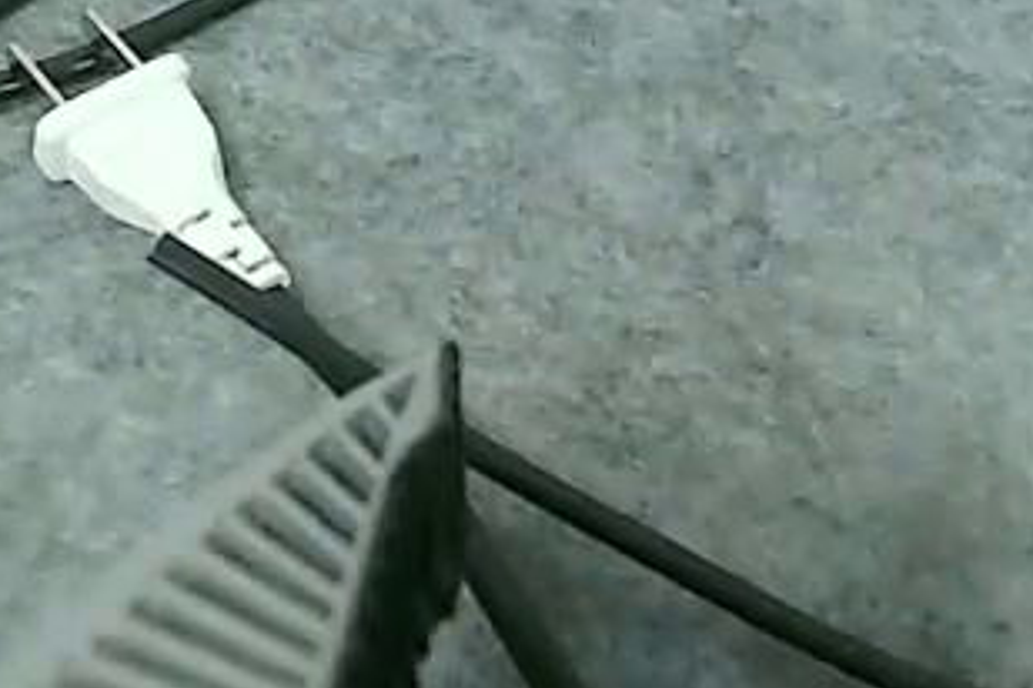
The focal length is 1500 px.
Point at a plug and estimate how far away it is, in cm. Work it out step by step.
Position in the image: (132, 141)
Opposite edges: (89, 196), (215, 134)
Size in pixels = √((215 - 89)² + (196 - 134)²) = 140 px
Real size ≈ 1.7 cm
Depth = focal length × real size / size in pixels = 1500 × 1.7 / 140 = 18.2 cm
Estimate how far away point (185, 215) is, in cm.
18.6
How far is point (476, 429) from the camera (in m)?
0.18
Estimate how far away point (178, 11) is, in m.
0.21
